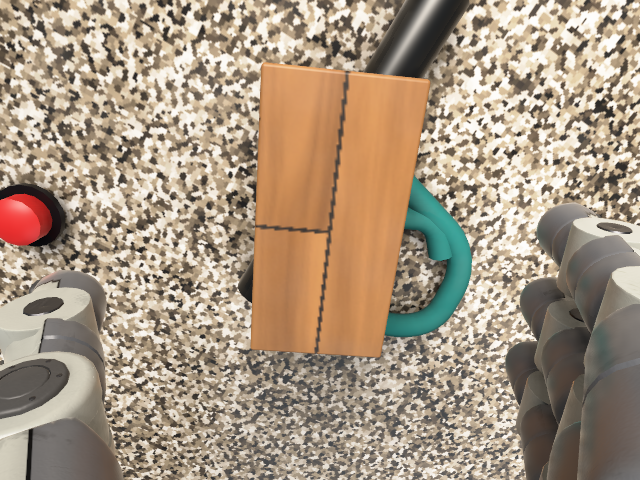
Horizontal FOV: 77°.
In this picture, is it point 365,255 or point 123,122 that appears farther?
point 123,122

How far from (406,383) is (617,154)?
0.767ft

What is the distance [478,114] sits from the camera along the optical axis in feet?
0.867

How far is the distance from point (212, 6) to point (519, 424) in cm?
26.3

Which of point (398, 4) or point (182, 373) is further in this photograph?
point (182, 373)

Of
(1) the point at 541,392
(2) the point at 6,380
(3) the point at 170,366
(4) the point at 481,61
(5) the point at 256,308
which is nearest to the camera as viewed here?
(2) the point at 6,380

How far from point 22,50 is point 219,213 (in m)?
0.151

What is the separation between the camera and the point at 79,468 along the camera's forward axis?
74mm

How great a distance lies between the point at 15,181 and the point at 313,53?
0.217 meters

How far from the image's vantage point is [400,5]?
240mm

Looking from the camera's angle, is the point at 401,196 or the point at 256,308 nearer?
the point at 401,196

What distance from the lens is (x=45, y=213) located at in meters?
0.267

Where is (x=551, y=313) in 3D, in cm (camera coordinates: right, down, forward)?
(7.6, 2.4, 13.2)

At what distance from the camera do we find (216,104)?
0.258 meters

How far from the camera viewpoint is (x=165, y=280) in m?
0.303

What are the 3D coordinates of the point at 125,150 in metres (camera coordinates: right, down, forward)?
(-0.129, -0.059, 0.267)

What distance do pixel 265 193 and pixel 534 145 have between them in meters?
0.190

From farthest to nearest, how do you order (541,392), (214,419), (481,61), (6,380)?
(214,419)
(481,61)
(541,392)
(6,380)

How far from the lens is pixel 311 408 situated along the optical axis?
1.158ft

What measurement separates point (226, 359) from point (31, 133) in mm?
212

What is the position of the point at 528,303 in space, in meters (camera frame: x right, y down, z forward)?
(0.079, 0.024, 0.152)

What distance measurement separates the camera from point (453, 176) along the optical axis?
0.279 m

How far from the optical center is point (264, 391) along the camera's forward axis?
345 mm
